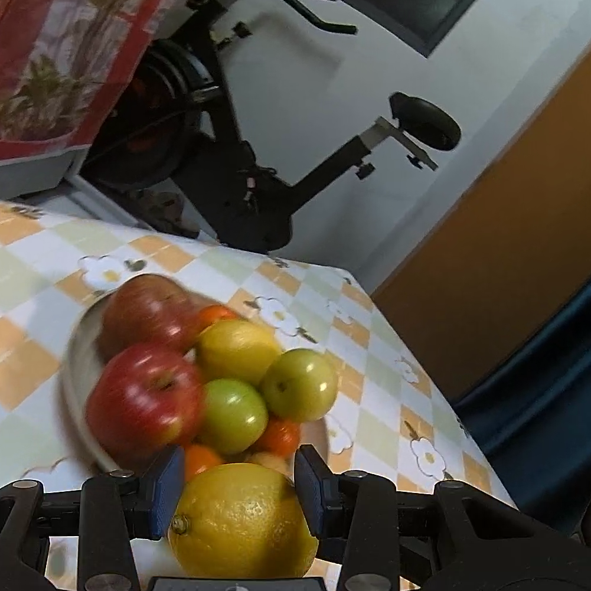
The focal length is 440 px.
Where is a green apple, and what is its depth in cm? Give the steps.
Location: (300, 385)
Endpoints: (284, 418), (317, 352)
Apparent size = √((317 - 284)² + (418 - 352)²) = 74 px
True size ≈ 4.4 cm
Depth = focal length × true size / apparent size = 440 × 4.4 / 74 = 26.2 cm
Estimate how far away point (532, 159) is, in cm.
64.3
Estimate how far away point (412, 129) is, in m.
0.941
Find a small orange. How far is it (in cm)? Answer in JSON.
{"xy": [281, 436], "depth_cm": 28.0}
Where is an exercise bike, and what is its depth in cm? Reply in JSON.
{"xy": [153, 140], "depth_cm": 117.2}
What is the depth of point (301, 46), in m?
1.155
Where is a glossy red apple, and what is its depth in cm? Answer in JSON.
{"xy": [146, 401], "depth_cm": 20.5}
